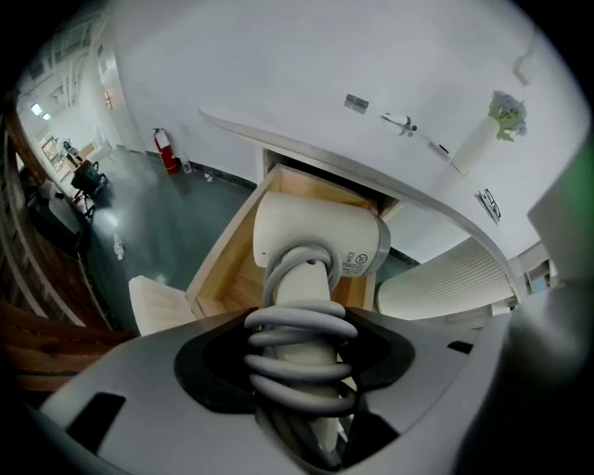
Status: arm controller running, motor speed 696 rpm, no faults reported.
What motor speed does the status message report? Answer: 696 rpm
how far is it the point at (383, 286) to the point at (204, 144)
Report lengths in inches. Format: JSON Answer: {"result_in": 63.9}
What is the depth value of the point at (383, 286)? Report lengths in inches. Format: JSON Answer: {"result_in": 33.1}
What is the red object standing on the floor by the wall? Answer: It is a fire extinguisher.
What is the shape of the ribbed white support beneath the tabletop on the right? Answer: Rounded, like a cylinder
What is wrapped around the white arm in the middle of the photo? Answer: A coiled grey cable
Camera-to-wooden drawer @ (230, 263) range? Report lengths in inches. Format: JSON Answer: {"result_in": 8.4}
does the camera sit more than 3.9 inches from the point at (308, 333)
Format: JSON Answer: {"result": false}
